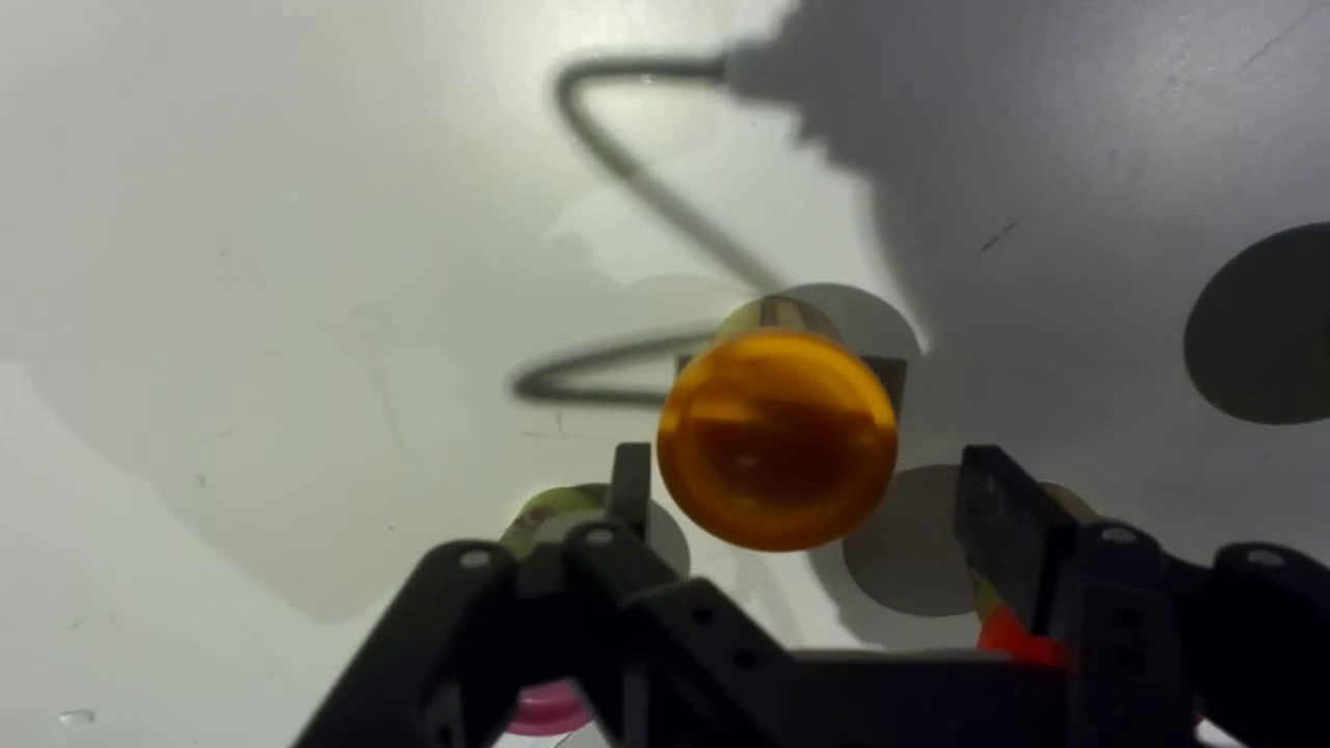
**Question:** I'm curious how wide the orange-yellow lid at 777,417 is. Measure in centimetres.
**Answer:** 5.0

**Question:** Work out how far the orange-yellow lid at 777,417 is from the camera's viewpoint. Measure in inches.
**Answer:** 6.2

